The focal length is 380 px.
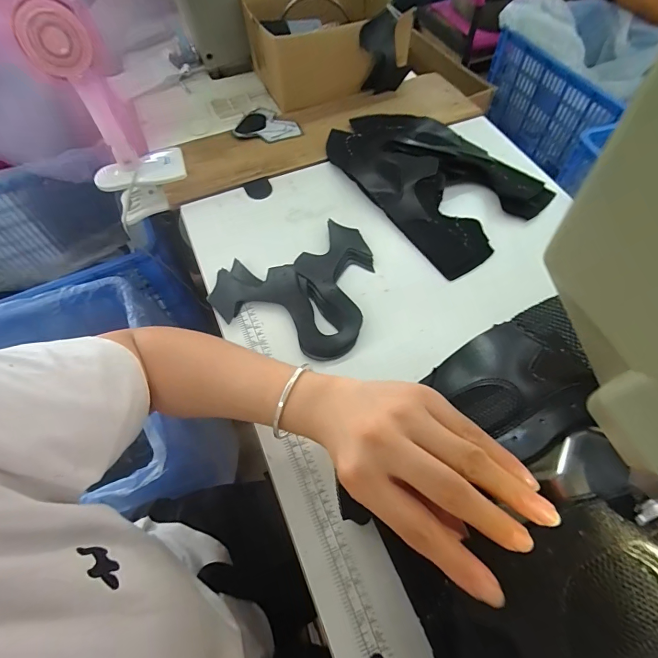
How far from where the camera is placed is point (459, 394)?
269 mm

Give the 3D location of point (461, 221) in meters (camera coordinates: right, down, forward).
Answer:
(0.188, -0.152, 0.539)

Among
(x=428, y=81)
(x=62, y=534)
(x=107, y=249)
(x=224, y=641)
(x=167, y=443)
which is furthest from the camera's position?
(x=107, y=249)

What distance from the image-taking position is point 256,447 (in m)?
1.276

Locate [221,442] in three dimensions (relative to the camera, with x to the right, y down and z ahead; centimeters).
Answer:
(-19.2, 20.2, 67.6)

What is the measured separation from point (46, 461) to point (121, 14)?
3.577 ft

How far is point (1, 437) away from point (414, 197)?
1.752ft

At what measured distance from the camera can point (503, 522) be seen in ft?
0.634

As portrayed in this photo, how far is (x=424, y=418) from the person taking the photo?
0.215 meters

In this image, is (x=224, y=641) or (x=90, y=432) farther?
(x=224, y=641)

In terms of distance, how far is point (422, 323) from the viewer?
0.473m

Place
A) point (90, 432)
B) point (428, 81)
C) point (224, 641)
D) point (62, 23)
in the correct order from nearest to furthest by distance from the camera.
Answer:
point (90, 432)
point (224, 641)
point (62, 23)
point (428, 81)

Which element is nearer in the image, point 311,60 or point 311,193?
point 311,193

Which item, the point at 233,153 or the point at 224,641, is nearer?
the point at 224,641

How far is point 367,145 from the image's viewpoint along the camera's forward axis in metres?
0.639

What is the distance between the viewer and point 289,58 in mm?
692

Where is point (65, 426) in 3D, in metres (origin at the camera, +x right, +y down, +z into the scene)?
(-0.161, 0.060, 0.232)

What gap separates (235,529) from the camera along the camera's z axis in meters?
0.494

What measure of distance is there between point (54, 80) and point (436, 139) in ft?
1.779

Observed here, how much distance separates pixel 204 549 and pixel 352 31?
82.4 centimetres

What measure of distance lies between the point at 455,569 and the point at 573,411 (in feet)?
0.353

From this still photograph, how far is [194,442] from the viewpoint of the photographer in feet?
2.102

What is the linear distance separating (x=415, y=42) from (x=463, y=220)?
809mm
